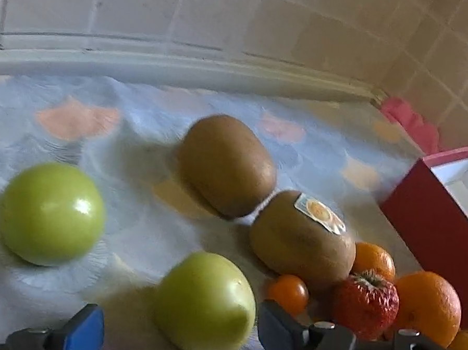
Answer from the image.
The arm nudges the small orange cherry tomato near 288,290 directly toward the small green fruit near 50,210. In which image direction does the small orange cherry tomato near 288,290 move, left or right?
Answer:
left
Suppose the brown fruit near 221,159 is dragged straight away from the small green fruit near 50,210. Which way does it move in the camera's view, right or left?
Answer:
right
